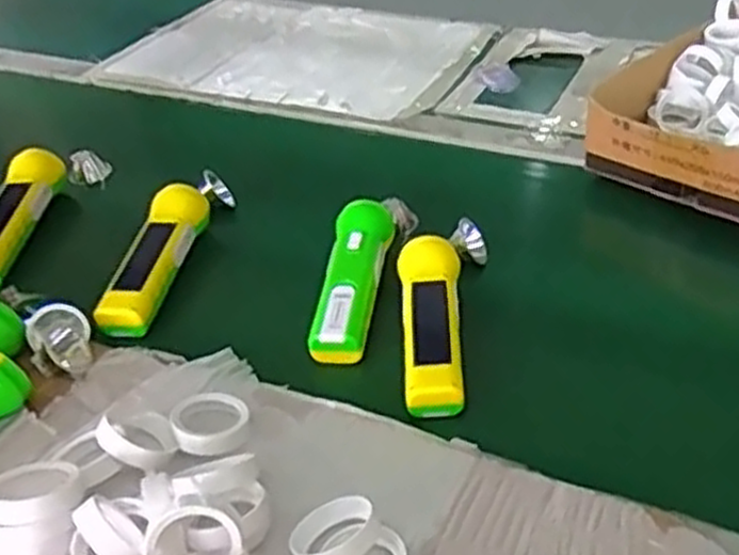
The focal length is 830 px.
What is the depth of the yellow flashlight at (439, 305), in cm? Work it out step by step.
Endpoints: (459, 220), (458, 414)
Actual span ≈ 15.6 cm
Span in the image = √((459 - 458)² + (414 - 220)²) = 194 px
Depth = focal length · actual span / span in the image = 830 · 15.6 / 194 = 66.7 cm
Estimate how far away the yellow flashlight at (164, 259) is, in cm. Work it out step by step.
Endpoints: (214, 172), (102, 333)
Actual span ≈ 17.9 cm
Span in the image = √((214 - 102)² + (333 - 172)²) = 196 px
Depth = focal length · actual span / span in the image = 830 · 17.9 / 196 = 75.8 cm
